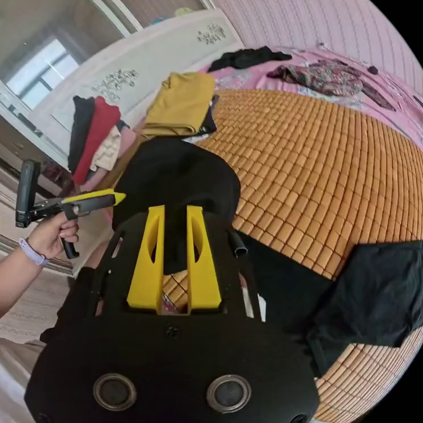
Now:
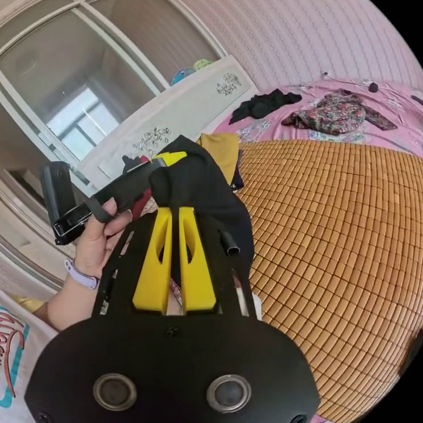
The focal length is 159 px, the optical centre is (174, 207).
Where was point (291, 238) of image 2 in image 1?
[273, 193]
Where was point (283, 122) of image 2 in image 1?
[268, 74]
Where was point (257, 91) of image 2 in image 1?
[242, 46]
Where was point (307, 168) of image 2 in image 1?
[294, 119]
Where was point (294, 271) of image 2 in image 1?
[275, 235]
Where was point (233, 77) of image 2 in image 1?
[218, 29]
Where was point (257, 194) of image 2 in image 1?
[232, 140]
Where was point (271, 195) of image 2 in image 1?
[249, 143]
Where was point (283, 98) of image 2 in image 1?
[272, 55]
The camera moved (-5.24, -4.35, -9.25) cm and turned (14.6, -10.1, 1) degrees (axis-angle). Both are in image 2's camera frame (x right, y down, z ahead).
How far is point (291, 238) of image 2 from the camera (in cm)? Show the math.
In image 1: (273, 193)
Lens distortion: too large to triangulate
Depth by eye: about 34.2 cm
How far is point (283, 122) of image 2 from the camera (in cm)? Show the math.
In image 1: (268, 74)
Lens distortion: too large to triangulate
Depth by eye: about 65.4 cm
